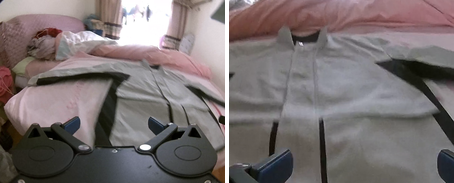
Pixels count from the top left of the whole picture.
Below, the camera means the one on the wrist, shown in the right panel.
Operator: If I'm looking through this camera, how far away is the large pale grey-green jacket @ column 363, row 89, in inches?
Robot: About 18.5 in from the camera.
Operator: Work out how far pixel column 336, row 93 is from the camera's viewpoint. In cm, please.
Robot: Estimated at 45.0 cm.
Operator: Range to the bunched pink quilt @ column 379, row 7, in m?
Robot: I'd estimate 1.015 m.
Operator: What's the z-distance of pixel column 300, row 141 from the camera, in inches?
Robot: It's roughly 13.5 in from the lens.
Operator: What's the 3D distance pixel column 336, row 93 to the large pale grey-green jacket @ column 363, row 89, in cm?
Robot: 5.7 cm
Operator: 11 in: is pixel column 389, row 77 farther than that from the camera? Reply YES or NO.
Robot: YES
